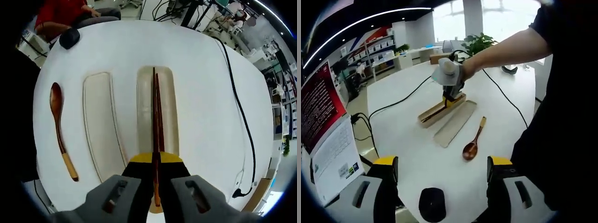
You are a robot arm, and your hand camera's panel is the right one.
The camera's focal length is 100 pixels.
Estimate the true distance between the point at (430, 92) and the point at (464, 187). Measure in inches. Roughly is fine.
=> 18 in
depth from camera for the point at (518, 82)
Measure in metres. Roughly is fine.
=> 0.59 m
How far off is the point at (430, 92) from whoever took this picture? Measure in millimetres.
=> 516 mm
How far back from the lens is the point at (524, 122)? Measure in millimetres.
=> 319 mm
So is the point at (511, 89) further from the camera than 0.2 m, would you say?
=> yes
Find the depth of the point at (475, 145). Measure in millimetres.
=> 268 mm
